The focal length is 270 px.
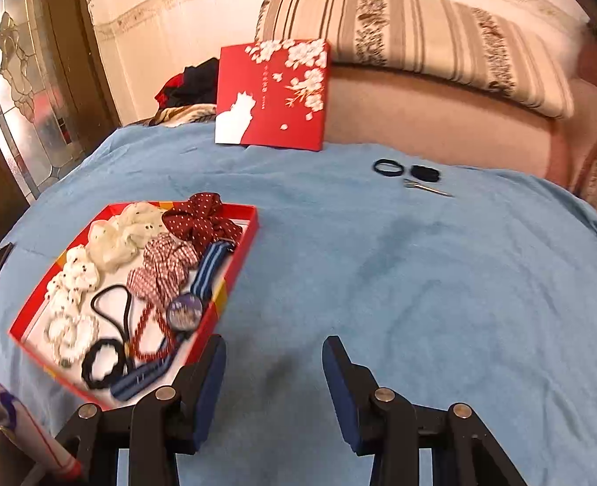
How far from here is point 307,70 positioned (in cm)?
44.0

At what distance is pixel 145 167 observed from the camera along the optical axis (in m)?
0.507

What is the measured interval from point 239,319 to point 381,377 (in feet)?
0.449

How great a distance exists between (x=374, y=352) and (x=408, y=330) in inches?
1.61

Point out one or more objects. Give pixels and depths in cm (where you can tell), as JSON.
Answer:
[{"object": "glass door", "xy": [23, 77]}, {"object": "blue cloth", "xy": [410, 276], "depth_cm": 27.0}, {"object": "striped-strap watch", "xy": [186, 313], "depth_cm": 22.6}, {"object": "shallow red box", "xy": [241, 249], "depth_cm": 28.6}, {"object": "metal clip", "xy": [428, 188], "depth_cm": 39.0}, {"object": "striped sofa", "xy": [432, 33]}]

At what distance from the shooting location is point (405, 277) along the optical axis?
0.268 metres

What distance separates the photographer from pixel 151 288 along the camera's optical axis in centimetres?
22.5

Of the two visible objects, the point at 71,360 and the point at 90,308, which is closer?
the point at 71,360

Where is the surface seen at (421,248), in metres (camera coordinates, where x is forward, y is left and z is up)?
(0.299, -0.146, -0.003)

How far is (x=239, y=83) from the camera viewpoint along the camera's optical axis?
485 millimetres

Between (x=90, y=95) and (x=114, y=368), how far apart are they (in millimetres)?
1235

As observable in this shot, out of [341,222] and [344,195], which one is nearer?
[341,222]

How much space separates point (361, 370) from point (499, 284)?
0.270 m

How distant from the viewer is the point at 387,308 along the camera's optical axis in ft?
0.796

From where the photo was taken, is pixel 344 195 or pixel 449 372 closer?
pixel 449 372

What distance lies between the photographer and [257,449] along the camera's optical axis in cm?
15.1

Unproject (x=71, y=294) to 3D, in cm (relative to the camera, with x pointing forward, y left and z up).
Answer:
(23.0, 26.4, -5.3)

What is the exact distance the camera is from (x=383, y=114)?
51.1cm
